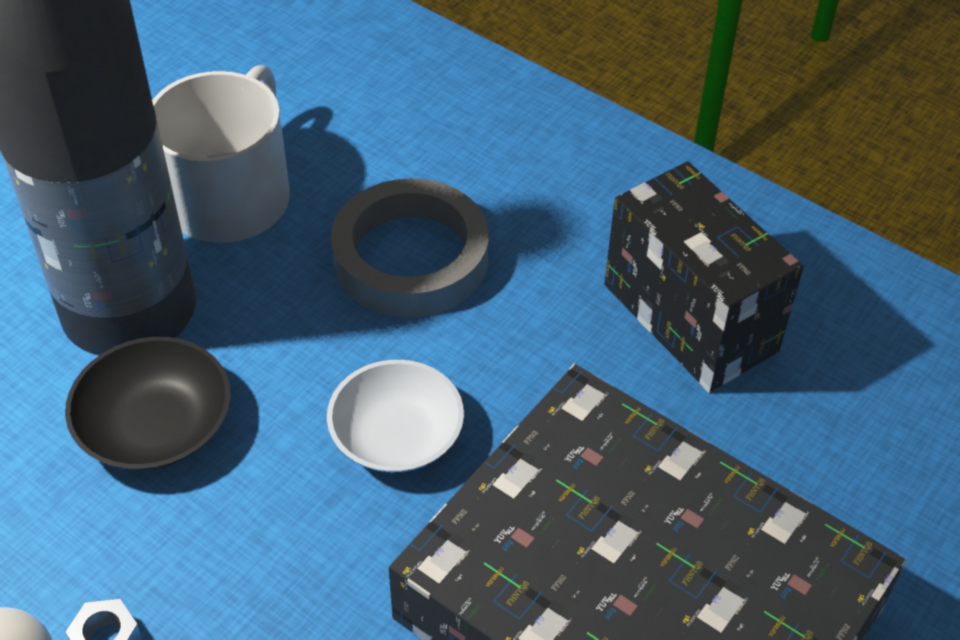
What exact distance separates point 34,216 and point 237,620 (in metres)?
0.26

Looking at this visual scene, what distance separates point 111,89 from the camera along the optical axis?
0.73m

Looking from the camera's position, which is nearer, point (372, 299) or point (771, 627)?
point (771, 627)

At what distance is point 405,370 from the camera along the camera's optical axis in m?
0.85

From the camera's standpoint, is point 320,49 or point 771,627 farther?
point 320,49

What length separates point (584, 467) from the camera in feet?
2.49

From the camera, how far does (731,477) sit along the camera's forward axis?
2.484 ft

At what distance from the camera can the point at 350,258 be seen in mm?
902

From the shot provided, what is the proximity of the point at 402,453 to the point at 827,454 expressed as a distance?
0.839ft

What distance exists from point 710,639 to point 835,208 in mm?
1259

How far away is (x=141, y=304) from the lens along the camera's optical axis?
2.781 ft

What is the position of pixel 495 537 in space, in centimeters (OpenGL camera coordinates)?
(0.8, -11.4, -73.2)

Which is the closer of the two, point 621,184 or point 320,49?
point 621,184

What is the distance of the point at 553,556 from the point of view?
2.378 feet

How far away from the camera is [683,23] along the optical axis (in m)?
2.11

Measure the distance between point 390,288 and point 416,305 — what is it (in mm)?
21

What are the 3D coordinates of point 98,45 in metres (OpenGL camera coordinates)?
(-0.194, 0.140, -0.708)
